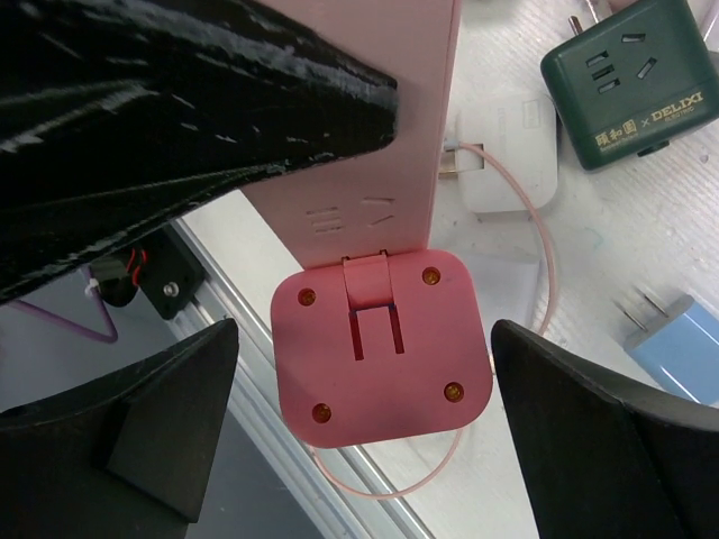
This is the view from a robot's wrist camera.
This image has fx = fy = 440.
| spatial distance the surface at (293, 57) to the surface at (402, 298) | 0.09 metres |
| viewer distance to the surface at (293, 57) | 0.05 metres |
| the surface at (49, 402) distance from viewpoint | 0.08 metres |
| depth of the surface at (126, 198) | 0.07 metres |
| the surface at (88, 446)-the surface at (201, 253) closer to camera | the surface at (88, 446) |
